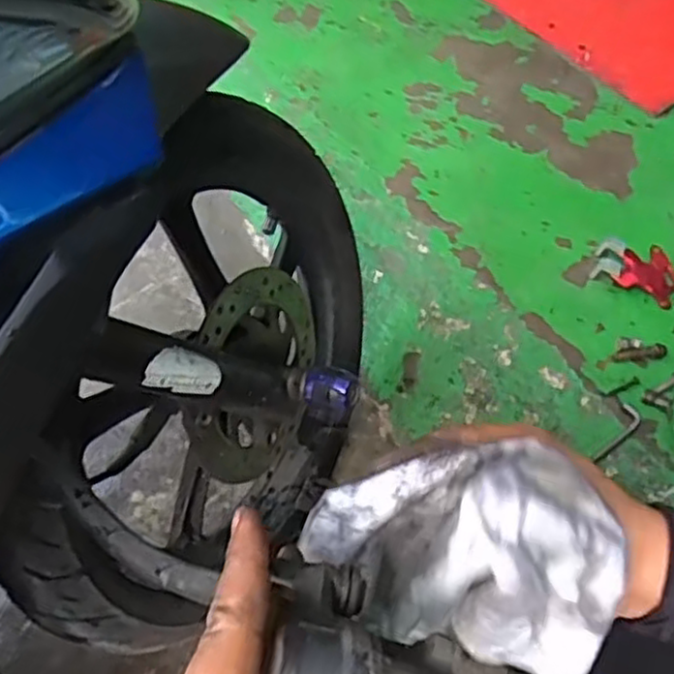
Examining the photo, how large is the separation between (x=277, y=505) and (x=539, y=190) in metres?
0.633

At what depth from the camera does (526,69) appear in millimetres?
1294

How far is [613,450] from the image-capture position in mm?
820

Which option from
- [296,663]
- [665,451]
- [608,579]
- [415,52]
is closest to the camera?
[296,663]

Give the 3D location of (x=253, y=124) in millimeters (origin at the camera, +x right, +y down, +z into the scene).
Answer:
(-73, -185, 614)

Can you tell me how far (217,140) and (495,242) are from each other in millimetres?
530

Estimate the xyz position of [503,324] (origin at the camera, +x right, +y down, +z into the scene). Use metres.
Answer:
(0.212, -0.016, 0.915)

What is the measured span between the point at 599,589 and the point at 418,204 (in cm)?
78.2

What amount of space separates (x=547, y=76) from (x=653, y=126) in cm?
21.2

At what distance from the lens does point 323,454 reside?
80.4cm

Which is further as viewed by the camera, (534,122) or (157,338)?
(534,122)

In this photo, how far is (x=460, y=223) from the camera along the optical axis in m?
1.029

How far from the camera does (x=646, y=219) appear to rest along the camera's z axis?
3.441 feet

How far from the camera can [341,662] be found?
23.4 cm

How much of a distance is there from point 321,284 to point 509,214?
0.405 m

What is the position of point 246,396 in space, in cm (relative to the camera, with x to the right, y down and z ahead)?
(-6.9, 4.5, 55.7)

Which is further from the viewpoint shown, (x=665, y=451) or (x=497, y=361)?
(x=497, y=361)

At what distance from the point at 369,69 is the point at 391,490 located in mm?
1078

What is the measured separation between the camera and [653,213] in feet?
3.480

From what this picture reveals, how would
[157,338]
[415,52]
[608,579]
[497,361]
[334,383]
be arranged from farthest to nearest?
[415,52]
[497,361]
[334,383]
[157,338]
[608,579]

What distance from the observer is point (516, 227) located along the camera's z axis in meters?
1.034

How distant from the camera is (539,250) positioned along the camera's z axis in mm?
1005

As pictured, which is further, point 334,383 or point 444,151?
point 444,151
